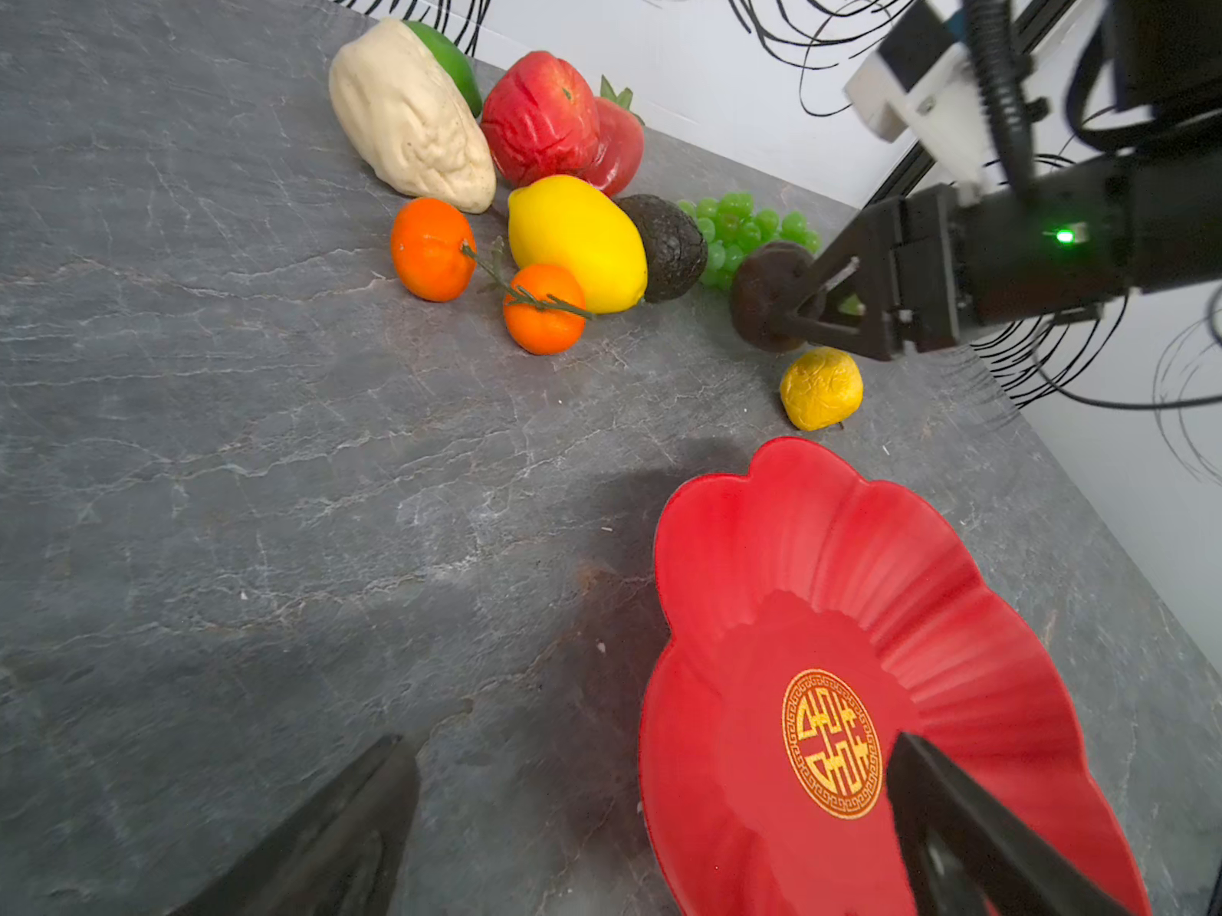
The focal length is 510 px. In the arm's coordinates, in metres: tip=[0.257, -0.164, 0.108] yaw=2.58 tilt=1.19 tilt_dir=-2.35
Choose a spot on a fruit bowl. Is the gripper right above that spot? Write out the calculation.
Fruit bowl: pixel (840, 537)
Where the gripper would land: (497, 824)
Error right in the picture ≈ 0.158 m
Error up in the picture ≈ 0.127 m
Picture right, in the arm's axes = (cos(yaw), sin(yaw)) = (cos(2.58), sin(2.58)) = (-0.846, 0.533)
Picture up, in the arm's axes = (-sin(yaw), cos(yaw)) = (-0.533, -0.846)
Move = error right · picture right + error up · picture up = 0.158 · (-0.846, 0.533) + 0.127 · (-0.533, -0.846) = (-0.201, -0.023) m
Target = tip + move = (0.257, -0.164) + (-0.201, -0.023) = (0.056, -0.187) m
Length of the move = √((-0.201)² + (-0.023)²) = 0.202 m
Lined up (within 0.02 m)? 0.202 ≥ 0.02, so no
